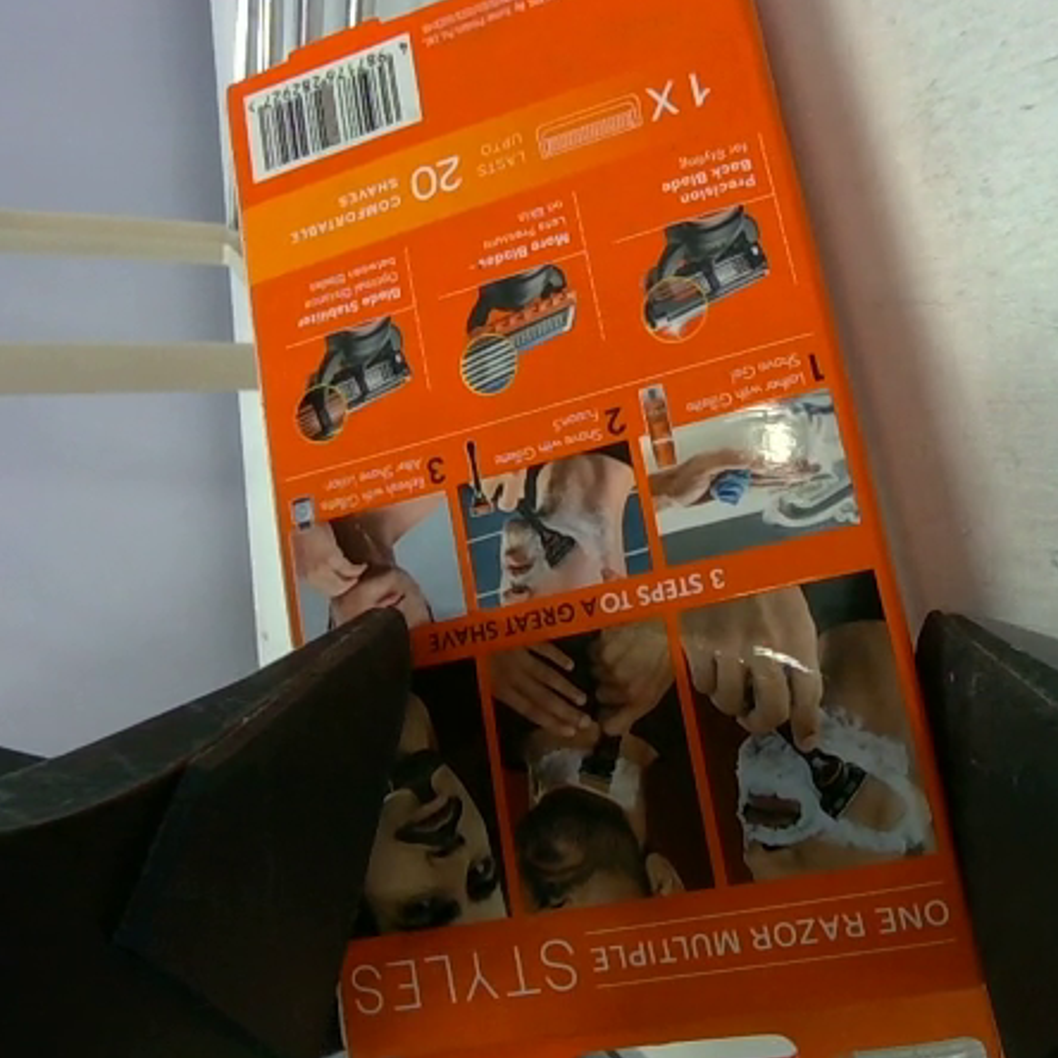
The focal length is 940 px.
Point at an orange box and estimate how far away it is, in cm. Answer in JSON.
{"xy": [558, 401], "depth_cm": 14.8}
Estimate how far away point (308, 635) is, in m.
0.155
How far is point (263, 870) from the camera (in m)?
0.098
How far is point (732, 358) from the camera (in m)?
0.141
